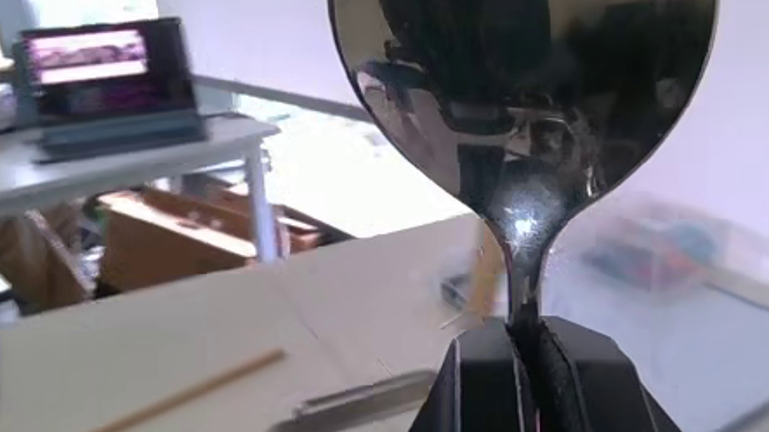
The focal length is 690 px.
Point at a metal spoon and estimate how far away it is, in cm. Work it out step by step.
Pixel: (542, 45)
Endpoints: (365, 106), (684, 106)
Apparent size = 684 - 365 = 319 px
Real size: about 4.8 cm
Distance = focal length * real size / apparent size = 690 * 4.8 / 319 = 10.4 cm
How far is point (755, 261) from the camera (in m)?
0.634
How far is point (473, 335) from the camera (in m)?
0.094
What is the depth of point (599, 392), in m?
0.073
